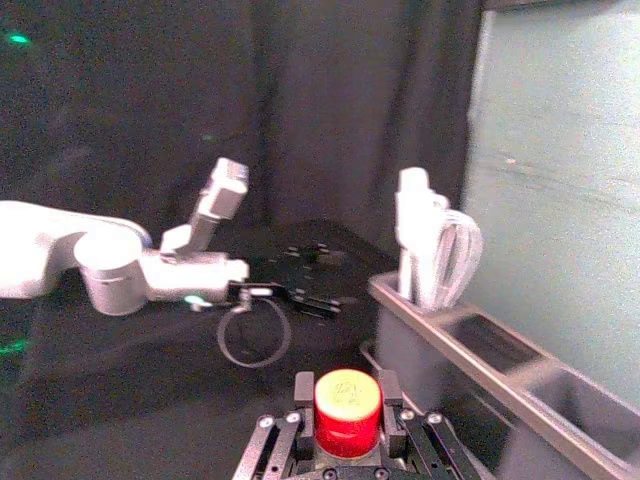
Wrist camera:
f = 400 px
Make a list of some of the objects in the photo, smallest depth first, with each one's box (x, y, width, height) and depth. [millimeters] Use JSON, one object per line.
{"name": "gray organizer bin", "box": [363, 273, 277, 207], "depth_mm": 239}
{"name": "white power strip", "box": [396, 167, 87, 144], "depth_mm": 339}

